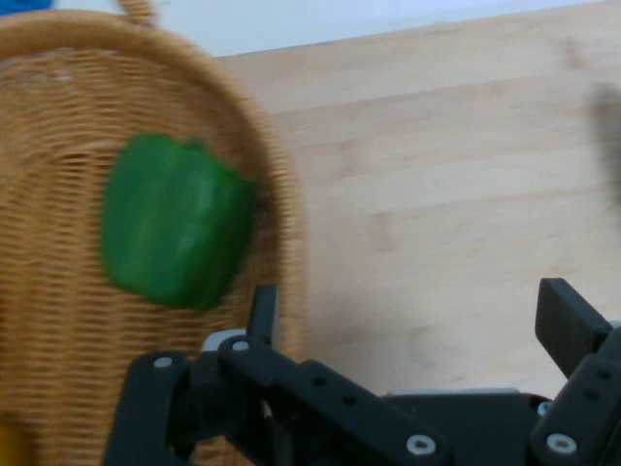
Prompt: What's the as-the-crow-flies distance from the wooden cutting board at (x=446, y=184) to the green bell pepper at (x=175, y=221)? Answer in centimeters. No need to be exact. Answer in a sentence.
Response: The straight-line distance between the wooden cutting board at (x=446, y=184) and the green bell pepper at (x=175, y=221) is 16cm.

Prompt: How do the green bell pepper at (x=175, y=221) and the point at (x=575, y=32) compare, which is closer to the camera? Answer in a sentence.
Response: The green bell pepper at (x=175, y=221) and the point at (x=575, y=32) differ in depth, and the closer of them is the green bell pepper at (x=175, y=221).

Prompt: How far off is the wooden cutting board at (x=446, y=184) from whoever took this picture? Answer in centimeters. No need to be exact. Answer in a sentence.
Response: The depth of the wooden cutting board at (x=446, y=184) is 33cm.

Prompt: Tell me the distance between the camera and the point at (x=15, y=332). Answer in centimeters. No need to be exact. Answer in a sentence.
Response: From the viewpoint of this photo, the point at (x=15, y=332) is 32cm away.

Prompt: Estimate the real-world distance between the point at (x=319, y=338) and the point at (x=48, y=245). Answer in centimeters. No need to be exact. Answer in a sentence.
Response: distance from the point at (x=319, y=338) to the point at (x=48, y=245) is roughly 16cm

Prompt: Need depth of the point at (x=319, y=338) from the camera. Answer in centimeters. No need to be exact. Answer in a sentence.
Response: The point at (x=319, y=338) has a depth from the camera of 31cm.

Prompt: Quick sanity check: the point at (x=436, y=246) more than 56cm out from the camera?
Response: nope

